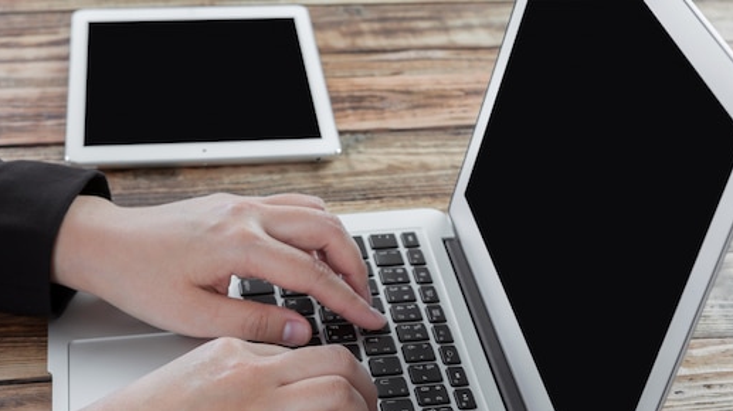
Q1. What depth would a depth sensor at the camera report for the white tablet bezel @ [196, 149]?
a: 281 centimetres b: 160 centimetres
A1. b: 160 centimetres

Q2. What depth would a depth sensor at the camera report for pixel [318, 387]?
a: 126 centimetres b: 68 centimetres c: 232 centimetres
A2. a: 126 centimetres

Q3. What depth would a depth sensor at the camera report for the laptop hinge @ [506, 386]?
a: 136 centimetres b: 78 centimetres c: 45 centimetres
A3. a: 136 centimetres

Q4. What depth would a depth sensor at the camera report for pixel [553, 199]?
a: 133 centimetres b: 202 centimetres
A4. a: 133 centimetres

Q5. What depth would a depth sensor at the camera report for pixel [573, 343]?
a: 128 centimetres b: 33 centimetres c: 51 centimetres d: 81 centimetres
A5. a: 128 centimetres

